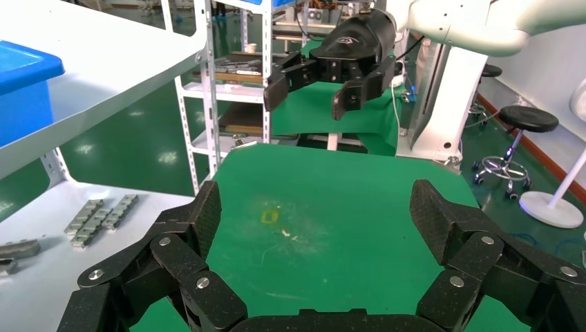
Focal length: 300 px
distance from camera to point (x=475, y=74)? I'd say 1.662 metres.
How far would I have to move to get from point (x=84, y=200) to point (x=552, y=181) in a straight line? The distance is about 2.913 metres.
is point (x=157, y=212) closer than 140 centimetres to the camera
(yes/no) Yes.
